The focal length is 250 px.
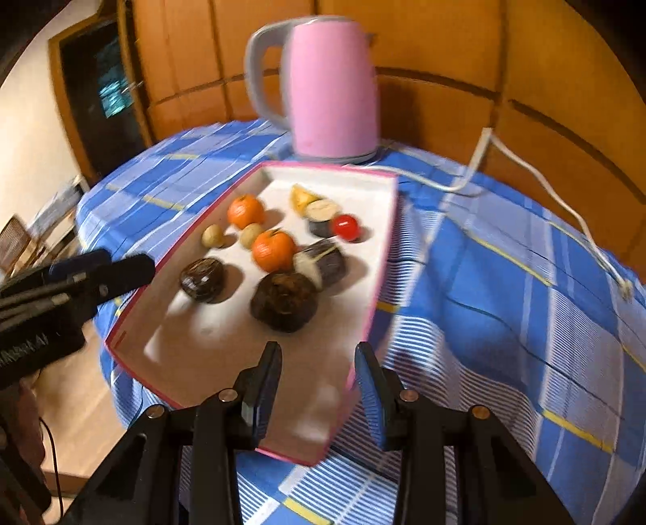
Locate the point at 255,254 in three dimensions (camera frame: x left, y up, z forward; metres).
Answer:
(0.051, 0.023, 0.196)

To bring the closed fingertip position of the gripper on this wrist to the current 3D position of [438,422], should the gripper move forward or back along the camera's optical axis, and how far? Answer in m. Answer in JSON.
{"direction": "back", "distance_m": 0.071}

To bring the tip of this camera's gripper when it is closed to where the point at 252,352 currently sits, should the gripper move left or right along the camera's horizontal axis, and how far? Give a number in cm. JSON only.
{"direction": "left", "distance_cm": 4.8}

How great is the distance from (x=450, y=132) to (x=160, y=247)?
507 millimetres

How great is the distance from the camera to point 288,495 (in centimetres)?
10.8

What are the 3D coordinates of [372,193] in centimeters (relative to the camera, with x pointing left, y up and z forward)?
(-6.6, 10.9, 28.6)

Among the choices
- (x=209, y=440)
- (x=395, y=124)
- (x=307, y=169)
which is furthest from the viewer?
(x=395, y=124)

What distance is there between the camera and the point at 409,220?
0.779 ft

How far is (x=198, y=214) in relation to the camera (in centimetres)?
30.1

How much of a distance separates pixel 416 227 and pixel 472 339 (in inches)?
4.91

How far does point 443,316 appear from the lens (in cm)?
18.1

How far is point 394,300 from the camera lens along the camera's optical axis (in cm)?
18.9

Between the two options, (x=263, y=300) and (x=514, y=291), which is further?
(x=514, y=291)

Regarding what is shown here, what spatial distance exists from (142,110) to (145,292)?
75.49 inches

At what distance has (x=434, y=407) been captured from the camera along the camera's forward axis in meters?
0.066

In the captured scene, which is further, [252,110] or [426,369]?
[252,110]

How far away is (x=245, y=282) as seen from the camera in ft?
0.694

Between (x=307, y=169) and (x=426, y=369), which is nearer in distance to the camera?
(x=426, y=369)

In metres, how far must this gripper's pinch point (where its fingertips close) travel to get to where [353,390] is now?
0.044

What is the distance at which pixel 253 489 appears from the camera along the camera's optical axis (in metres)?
0.110

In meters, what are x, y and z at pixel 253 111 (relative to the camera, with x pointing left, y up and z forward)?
(0.194, 0.512, 0.597)

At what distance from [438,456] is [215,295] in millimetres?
193

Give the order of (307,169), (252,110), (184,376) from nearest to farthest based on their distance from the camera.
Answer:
(184,376), (307,169), (252,110)

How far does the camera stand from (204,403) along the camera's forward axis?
0.072 m

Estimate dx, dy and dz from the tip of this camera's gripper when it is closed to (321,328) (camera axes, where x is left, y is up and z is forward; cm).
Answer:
(-0.2, 0.3, 5.0)

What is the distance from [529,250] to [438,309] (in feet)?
0.647

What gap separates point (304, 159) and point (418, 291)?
28.7 centimetres
